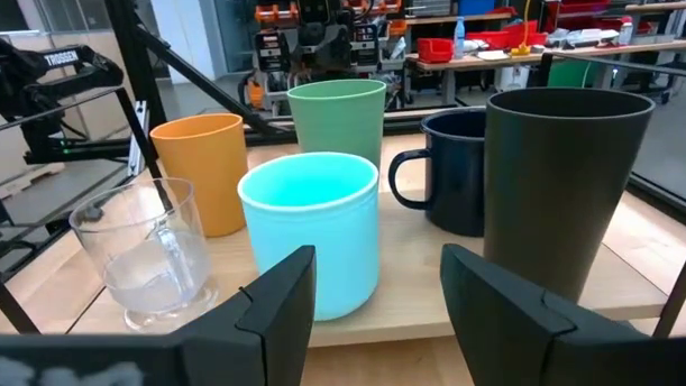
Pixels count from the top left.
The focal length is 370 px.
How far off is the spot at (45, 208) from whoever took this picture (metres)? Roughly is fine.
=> 2.57 meters.
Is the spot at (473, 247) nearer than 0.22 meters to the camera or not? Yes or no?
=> No.
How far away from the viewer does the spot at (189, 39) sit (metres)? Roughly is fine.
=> 5.04 meters.
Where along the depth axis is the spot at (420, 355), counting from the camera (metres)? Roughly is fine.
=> 0.26 meters.
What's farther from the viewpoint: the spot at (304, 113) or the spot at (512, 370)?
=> The spot at (304, 113).
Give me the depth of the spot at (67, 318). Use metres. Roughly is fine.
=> 0.32 meters.
